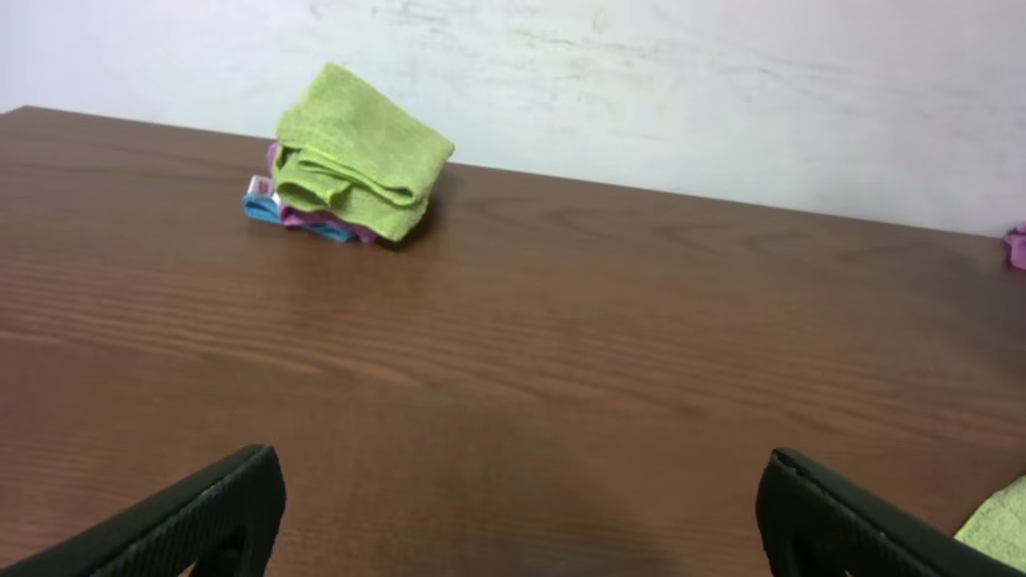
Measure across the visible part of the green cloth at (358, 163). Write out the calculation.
Real size ≈ 13.4 cm
Endpoints: (284, 114), (425, 208)
Apparent size = sqrt((425 - 284)^2 + (208 - 114)^2) = 169 px
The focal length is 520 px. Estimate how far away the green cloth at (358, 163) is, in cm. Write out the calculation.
Distance = focal length * real size / apparent size = 520 * 13.4 / 169 = 41.2 cm
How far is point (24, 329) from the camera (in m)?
0.317
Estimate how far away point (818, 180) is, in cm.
62.9
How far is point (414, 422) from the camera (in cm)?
30.0
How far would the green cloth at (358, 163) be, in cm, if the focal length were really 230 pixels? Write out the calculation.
Distance = focal length * real size / apparent size = 230 * 13.4 / 169 = 18.2 cm
